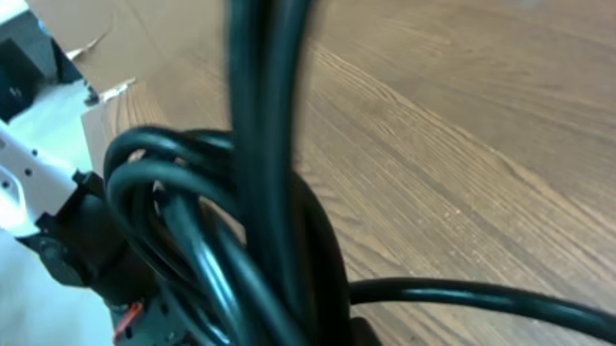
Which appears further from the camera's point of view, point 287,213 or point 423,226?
point 423,226

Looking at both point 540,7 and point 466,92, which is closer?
point 466,92

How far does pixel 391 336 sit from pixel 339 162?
0.23m

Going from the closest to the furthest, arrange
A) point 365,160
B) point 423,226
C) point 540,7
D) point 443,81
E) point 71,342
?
point 423,226
point 365,160
point 443,81
point 540,7
point 71,342

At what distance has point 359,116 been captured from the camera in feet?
2.01

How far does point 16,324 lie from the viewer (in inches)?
62.54

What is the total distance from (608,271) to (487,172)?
14.9 cm

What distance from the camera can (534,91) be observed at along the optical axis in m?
0.53

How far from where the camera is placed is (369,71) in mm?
678

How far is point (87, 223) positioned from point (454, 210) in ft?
1.13

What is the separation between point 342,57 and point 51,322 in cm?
138.0

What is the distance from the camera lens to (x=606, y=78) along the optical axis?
0.51m

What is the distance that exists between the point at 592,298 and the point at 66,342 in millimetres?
1529

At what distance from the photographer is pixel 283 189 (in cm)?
8.2

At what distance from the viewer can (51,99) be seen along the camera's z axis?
3.05 m

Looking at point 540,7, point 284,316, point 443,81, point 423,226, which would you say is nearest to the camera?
point 284,316

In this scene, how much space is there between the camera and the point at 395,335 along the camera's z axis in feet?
1.28

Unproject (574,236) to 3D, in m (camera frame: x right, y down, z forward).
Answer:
(0.234, 0.055, 0.394)

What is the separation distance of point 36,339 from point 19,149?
1.42 meters

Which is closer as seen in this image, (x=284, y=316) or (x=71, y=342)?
(x=284, y=316)

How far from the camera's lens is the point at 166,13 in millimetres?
909

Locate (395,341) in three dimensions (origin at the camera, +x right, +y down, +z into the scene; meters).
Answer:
(0.074, 0.142, 0.387)

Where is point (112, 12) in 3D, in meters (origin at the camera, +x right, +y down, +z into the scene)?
(-0.361, -0.299, 0.861)
